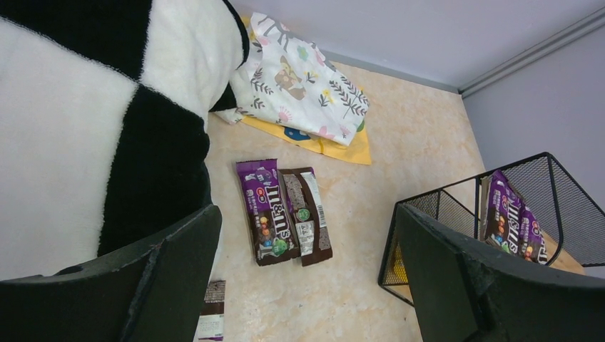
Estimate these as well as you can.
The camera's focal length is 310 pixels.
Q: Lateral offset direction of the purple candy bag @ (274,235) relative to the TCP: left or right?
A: Easy: left.
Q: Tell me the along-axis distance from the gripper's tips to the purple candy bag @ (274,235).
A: About 0.113 m, forward only.
